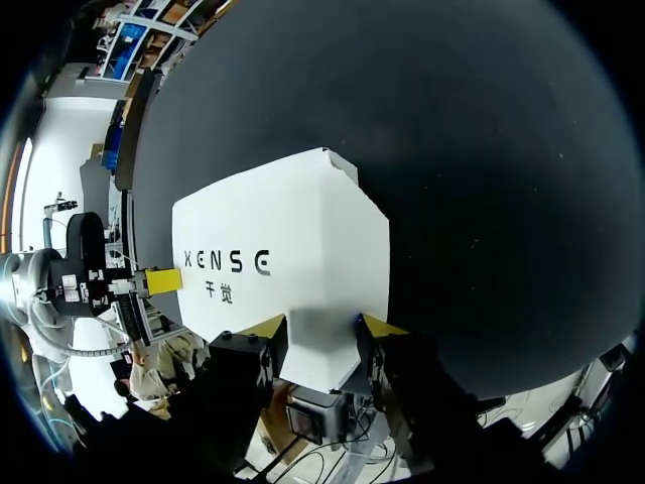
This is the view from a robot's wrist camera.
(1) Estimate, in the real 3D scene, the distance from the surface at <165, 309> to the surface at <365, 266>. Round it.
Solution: The vector from the surface at <165, 309> to the surface at <365, 266> has a length of 0.45 m.
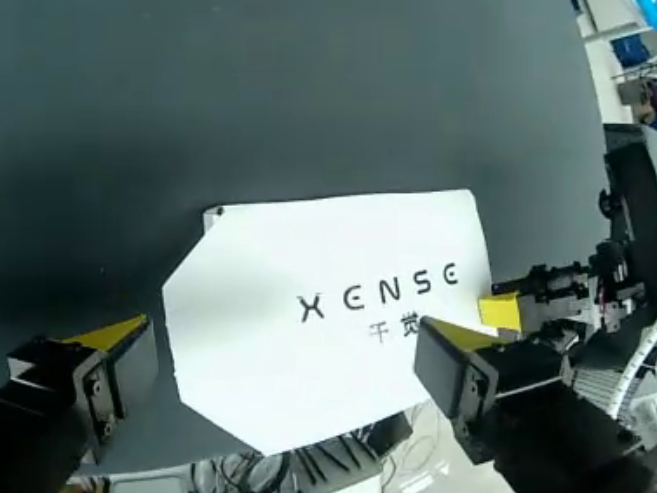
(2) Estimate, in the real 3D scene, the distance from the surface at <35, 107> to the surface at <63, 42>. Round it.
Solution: The vector from the surface at <35, 107> to the surface at <63, 42> has a length of 0.05 m.
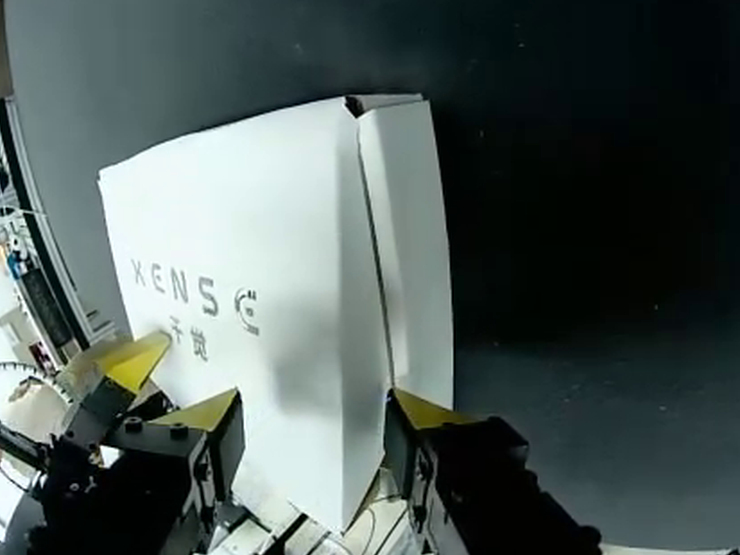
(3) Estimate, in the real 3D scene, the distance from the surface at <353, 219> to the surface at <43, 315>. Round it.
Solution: The vector from the surface at <353, 219> to the surface at <43, 315> has a length of 1.47 m.
